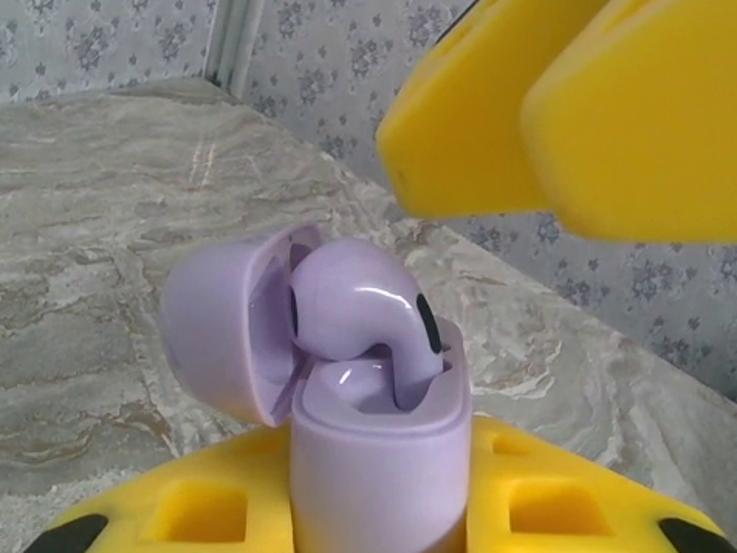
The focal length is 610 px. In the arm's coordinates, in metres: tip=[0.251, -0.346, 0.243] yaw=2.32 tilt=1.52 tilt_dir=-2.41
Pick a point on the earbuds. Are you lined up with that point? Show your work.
Earbuds: at (356, 296)
Going straight down, the gripper lands at: (380, 455)
Gap right in the picture ≈ -0.013 m
Gap up in the picture ≈ -0.004 m
Picture right, in the arm's axes = (cos(yaw), sin(yaw)) = (cos(2.32), sin(2.32)) = (-0.681, 0.732)
Picture up, in the arm's axes = (-sin(yaw), cos(yaw)) = (-0.732, -0.681)
Move = gap right * picture right + gap up * picture up = -0.013 * (-0.681, 0.732) + (-0.004) * (-0.732, -0.681) = (0.012, -0.007) m
New position = tip + move = (0.251, -0.346) + (0.012, -0.007) = (0.263, -0.353) m
Length of the move = sqrt(0.012^2 + (-0.007)^2) = 0.014 m
Lined up (within 0.02 m)? 0.014 < 0.02, so yes
